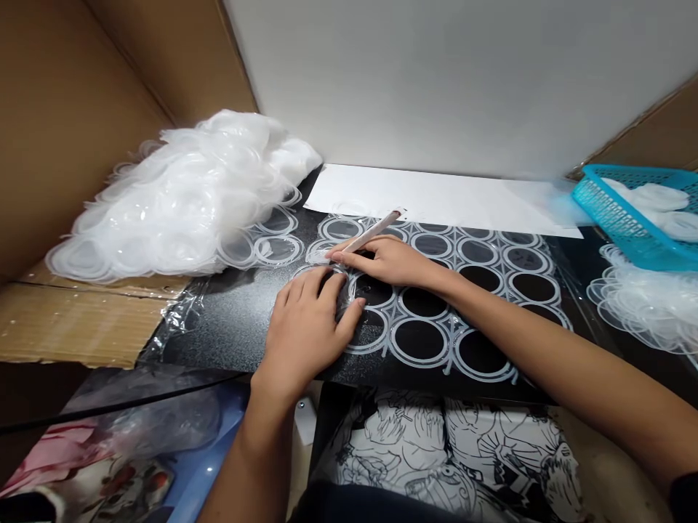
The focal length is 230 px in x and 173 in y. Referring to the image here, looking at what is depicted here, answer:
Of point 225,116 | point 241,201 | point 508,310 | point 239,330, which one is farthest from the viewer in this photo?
point 225,116

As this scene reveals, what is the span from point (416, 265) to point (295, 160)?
0.33 metres

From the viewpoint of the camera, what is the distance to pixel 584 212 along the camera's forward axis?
0.41m

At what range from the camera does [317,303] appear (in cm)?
25.0

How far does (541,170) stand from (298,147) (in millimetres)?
485

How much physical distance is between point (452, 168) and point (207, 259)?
0.50 metres

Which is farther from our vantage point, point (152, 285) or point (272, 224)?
point (272, 224)

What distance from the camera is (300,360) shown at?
0.21m

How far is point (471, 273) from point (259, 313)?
0.984 feet

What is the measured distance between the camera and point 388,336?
0.27 m

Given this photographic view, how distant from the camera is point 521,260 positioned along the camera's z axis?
13.54 inches

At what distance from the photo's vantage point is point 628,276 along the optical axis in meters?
0.32

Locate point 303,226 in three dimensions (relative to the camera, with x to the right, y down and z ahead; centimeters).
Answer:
(-7.5, -7.8, 37.2)

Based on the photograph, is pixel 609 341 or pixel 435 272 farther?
pixel 609 341

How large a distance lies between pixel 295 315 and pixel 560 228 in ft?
1.56

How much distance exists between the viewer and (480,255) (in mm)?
345

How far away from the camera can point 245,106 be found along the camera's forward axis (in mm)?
367

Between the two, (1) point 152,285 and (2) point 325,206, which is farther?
(2) point 325,206

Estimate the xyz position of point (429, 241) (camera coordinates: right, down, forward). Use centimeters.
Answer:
(12.8, -4.2, 35.8)

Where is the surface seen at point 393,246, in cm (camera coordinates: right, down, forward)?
(5.3, -2.3, 26.6)

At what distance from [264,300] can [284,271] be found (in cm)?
5.7

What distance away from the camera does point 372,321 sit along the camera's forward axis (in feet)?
0.93

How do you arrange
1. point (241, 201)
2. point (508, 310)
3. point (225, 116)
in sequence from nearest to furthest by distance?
point (508, 310)
point (241, 201)
point (225, 116)
